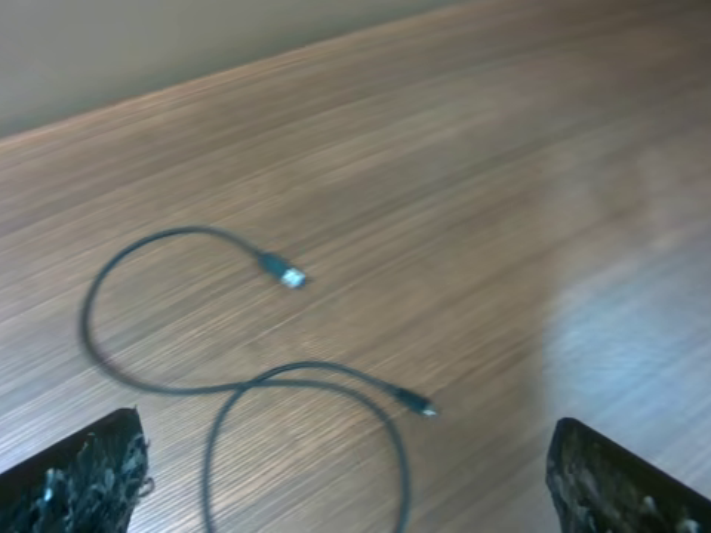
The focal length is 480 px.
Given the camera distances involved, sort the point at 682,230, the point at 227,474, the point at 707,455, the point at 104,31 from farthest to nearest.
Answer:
the point at 682,230
the point at 104,31
the point at 707,455
the point at 227,474

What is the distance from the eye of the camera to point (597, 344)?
40.6cm

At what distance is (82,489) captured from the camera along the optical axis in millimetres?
74

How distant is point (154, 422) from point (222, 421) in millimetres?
47

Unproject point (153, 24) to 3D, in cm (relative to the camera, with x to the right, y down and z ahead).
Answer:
(-18.5, -22.2, 43.6)

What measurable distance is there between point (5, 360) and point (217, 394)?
0.512 feet

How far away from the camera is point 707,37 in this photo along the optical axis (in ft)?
2.06

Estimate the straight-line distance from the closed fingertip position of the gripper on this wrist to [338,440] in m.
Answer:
0.27

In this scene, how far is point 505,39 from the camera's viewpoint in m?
0.58

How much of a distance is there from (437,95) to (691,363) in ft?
1.15

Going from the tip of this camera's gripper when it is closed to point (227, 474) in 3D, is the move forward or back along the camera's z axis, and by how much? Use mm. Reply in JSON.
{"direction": "forward", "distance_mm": 233}

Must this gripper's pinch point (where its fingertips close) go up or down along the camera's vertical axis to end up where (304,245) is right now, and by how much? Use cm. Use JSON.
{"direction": "up", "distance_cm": 5.3}

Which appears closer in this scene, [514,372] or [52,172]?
[514,372]

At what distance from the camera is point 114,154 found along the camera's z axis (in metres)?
0.44

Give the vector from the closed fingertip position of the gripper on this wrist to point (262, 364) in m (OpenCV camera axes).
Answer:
(-0.069, 0.041, 0.270)

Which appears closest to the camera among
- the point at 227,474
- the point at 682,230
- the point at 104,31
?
the point at 227,474

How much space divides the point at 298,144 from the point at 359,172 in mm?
66

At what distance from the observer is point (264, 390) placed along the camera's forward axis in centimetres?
35.7

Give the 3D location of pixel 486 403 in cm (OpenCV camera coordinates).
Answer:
(10.1, 10.6, 37.1)

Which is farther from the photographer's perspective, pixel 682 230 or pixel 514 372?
pixel 682 230

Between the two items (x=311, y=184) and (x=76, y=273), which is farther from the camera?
(x=311, y=184)

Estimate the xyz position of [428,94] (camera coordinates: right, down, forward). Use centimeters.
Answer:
(7.9, -18.6, 51.9)

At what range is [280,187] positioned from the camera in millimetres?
441

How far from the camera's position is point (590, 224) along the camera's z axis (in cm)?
46.3

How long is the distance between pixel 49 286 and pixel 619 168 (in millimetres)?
547

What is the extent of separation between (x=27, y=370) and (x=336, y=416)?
0.23 metres

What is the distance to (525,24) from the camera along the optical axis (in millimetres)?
596
